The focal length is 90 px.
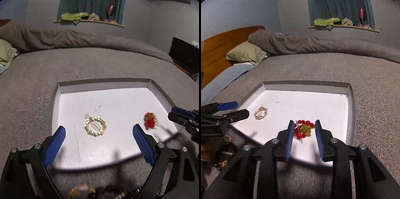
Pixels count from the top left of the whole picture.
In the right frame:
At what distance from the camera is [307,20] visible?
1559mm

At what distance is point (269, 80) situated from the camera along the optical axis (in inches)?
16.18

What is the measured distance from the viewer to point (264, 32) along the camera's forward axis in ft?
2.555

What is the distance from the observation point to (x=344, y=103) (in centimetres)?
20.7

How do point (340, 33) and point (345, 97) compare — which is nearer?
point (345, 97)

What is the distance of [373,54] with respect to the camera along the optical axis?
48.1cm

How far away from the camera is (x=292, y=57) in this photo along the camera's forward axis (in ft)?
2.301

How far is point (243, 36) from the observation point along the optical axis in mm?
899

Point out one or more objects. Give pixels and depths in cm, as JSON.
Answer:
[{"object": "white tray", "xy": [350, 116], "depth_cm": 16.1}]

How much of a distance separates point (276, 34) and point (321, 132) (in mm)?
1010

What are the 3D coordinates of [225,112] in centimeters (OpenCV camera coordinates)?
(-29.1, 5.1, 27.8)

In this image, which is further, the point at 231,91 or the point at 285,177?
the point at 231,91

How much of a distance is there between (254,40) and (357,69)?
99.4 centimetres

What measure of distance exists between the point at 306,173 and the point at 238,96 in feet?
1.274

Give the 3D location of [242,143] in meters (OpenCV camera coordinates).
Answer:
(-0.136, 0.100, 0.169)

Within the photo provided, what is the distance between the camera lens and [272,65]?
0.626m

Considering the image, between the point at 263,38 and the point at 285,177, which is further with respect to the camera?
the point at 263,38

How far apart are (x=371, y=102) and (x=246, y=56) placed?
3.305ft
